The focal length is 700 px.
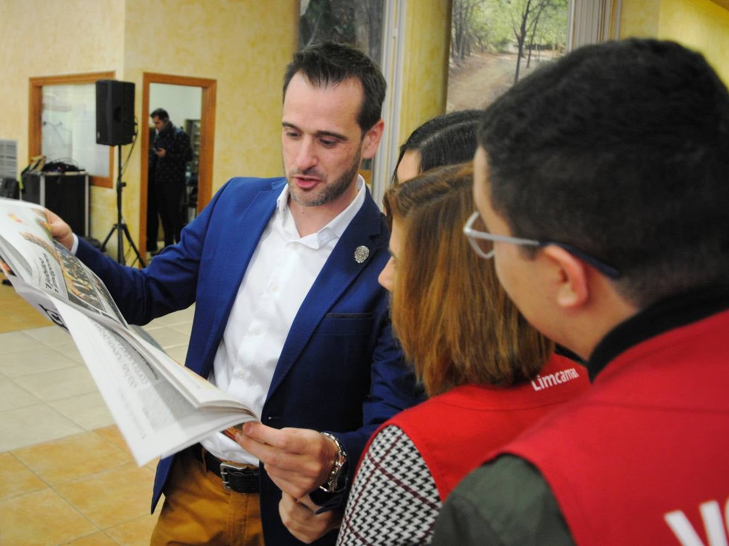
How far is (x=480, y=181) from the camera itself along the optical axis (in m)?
0.70

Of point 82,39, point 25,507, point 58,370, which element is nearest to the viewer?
point 25,507

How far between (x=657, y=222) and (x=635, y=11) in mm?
7335

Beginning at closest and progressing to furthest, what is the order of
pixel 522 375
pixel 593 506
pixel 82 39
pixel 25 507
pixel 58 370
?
pixel 593 506, pixel 522 375, pixel 25 507, pixel 58 370, pixel 82 39

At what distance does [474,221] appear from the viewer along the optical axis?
785 millimetres

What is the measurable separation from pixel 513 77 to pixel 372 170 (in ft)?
5.52

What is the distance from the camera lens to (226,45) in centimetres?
833

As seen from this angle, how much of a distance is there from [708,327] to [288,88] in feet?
4.13

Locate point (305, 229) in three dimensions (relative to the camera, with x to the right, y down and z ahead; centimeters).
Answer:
(-14, -10, 162)

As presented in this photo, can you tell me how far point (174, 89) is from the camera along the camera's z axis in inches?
432

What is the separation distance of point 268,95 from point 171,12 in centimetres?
152

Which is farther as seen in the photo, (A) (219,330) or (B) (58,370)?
(B) (58,370)

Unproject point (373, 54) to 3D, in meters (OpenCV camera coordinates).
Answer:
(0.09, -2.27, 7.26)

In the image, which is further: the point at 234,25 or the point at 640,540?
the point at 234,25

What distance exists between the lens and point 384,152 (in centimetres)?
721

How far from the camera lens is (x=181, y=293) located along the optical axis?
69.3 inches

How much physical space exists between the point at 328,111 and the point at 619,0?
256 inches

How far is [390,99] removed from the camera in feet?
23.1

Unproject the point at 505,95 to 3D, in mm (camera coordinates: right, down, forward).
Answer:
(137, -174, 688)

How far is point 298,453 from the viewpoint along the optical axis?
1.10 m

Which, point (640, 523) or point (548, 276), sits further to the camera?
point (548, 276)

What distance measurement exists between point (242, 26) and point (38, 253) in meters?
7.91

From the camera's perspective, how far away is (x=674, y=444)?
546mm
